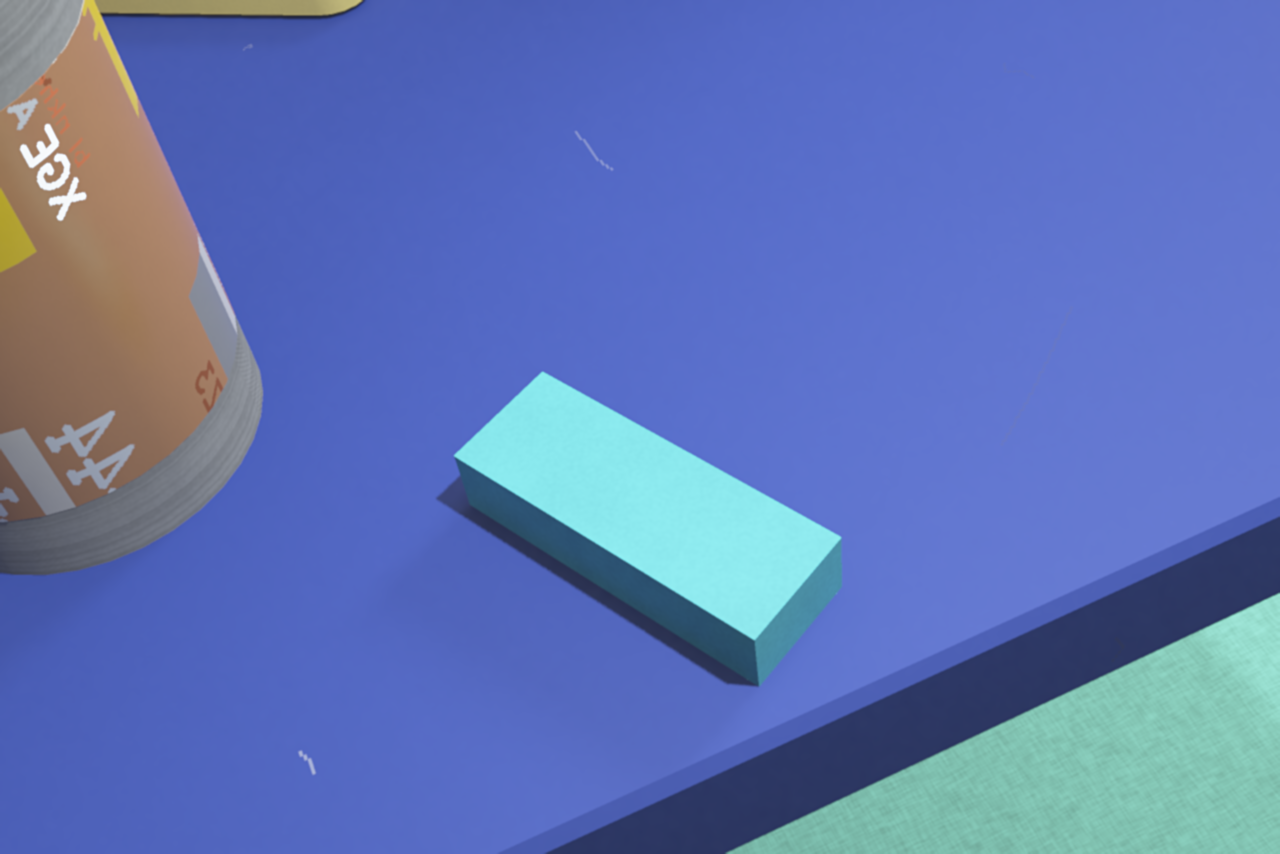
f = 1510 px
Q1. Of pixel (1126,799) and pixel (770,517), is the latter farther from the camera? Answer yes or no.
A1. no

Q2. What's the depth to the block at (653,525)? (in mm)
A2. 226 millimeters

Q3. How much farther away does pixel (293,227) sit than pixel (62,695)? (in mm)
A3. 65 millimeters

Q4. So how far away from us is pixel (204,347) in this picture? (in mm)
A4. 244 millimeters

Q5. For this image, determine the depth of pixel (29,142). (in mm)
A5. 198 millimeters

Q6. How far away from the viewer does pixel (1150,314) sit? (in mm)
A6. 259 millimeters

Q7. How far off is the block at (653,525) from pixel (204,347)? (in mm)
A7. 79 millimeters

